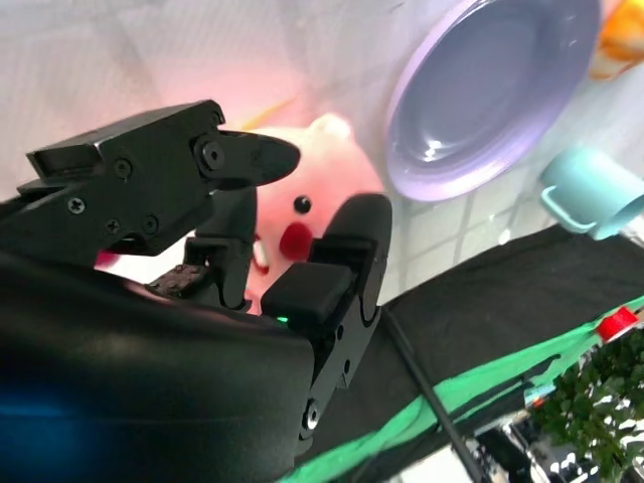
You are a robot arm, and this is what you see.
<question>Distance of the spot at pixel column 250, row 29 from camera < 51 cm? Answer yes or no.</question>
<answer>Yes</answer>
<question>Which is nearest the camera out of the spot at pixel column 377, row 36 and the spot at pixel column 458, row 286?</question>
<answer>The spot at pixel column 377, row 36</answer>
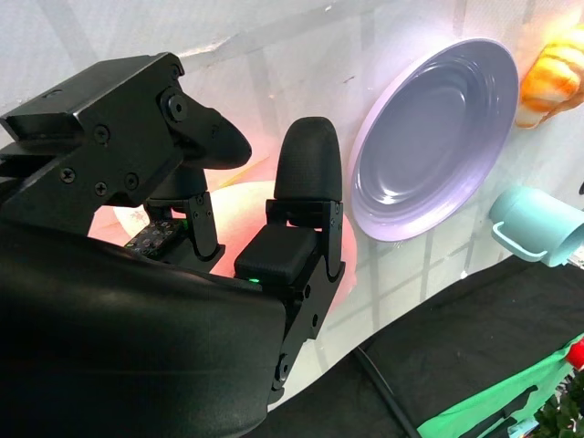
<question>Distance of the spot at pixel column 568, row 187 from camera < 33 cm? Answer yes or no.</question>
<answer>No</answer>
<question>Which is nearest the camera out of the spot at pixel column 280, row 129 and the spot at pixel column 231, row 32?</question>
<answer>The spot at pixel column 231, row 32</answer>
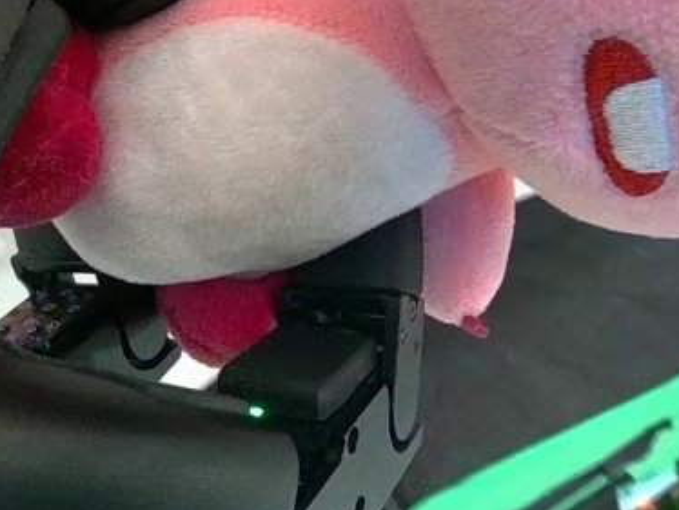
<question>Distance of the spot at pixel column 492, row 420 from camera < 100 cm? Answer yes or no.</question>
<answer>Yes</answer>
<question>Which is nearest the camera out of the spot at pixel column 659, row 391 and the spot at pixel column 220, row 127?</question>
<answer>The spot at pixel column 220, row 127</answer>
